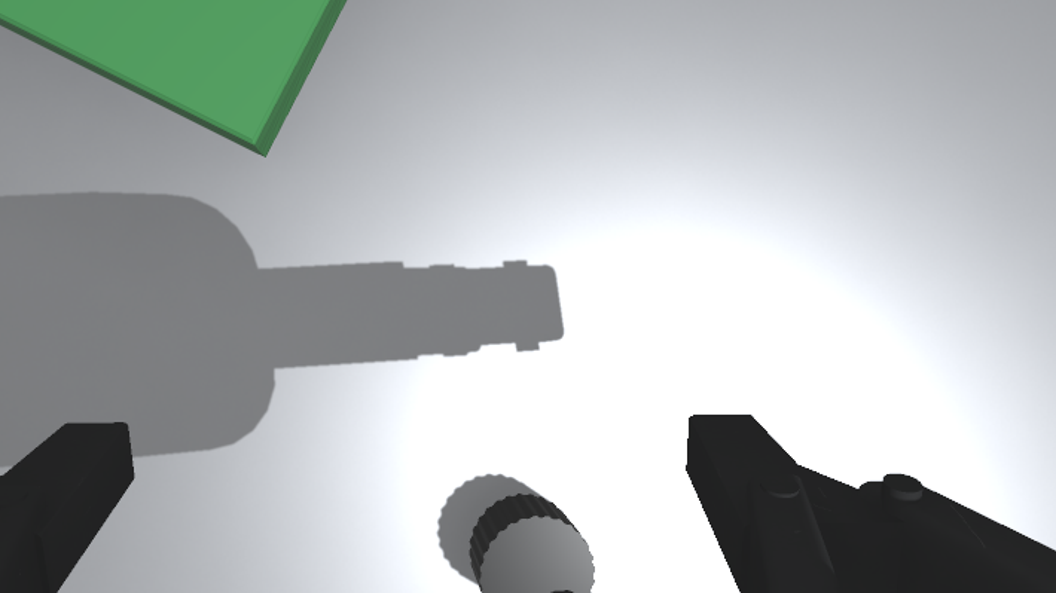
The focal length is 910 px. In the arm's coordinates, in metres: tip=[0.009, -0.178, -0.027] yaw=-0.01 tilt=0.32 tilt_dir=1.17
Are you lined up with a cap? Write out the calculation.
Cap: pixel (530, 549)
Spot straight below the gripper: (395, 396)
Error right in the picture ≈ 0.025 m
Error up in the picture ≈ -0.027 m
Picture right, in the arm's axes = (cos(yaw), sin(yaw)) = (cos(-0.01), sin(-0.01)) = (1.000, -0.010)
Picture up, in the arm's axes = (-sin(yaw), cos(yaw)) = (0.010, 1.000)
Move = error right · picture right + error up · picture up = 0.025 · (1.000, -0.010) + (-0.027) · (0.010, 1.000) = (0.025, -0.027) m
Goal = tip + move = (0.009, -0.178) + (0.025, -0.027) = (0.034, -0.205) m
Distance to move = √(0.025² + (-0.027)²) = 0.037 m
Lined up (within 0.02 m)? 0.037 ≥ 0.02, so no
